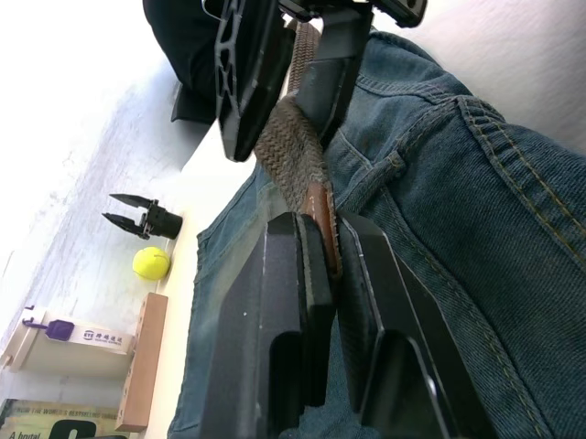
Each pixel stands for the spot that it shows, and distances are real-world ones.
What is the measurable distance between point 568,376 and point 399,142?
133 mm

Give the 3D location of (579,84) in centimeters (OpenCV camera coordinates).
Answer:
(12.1, -5.6, 15.0)

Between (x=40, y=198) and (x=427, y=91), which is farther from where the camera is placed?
(x=40, y=198)

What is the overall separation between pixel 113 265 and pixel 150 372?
24.8 centimetres

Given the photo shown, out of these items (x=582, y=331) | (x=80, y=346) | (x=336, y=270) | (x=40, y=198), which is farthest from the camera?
(x=40, y=198)

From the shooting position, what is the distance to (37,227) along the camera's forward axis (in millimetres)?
649

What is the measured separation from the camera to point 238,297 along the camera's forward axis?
0.067m

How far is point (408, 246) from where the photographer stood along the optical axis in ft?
0.607

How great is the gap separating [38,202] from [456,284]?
0.758m

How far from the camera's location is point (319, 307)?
0.209 ft

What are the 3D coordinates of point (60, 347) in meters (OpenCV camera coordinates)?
(-0.324, 0.182, 0.499)

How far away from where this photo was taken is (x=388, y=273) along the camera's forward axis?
68 mm

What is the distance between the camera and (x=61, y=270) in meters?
0.627

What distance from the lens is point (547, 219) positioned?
0.434 feet

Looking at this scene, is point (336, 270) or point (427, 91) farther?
point (427, 91)

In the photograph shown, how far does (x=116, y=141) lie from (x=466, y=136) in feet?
2.733

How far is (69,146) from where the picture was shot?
76.8 cm

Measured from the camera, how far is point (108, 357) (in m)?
0.523

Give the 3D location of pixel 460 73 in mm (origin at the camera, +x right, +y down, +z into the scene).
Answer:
(99, -86, 212)

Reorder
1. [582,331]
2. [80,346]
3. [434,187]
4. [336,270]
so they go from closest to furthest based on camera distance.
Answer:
1. [336,270]
2. [582,331]
3. [434,187]
4. [80,346]

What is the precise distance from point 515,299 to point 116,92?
3.280ft

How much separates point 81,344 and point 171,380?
6.17 inches

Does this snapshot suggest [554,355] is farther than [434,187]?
No
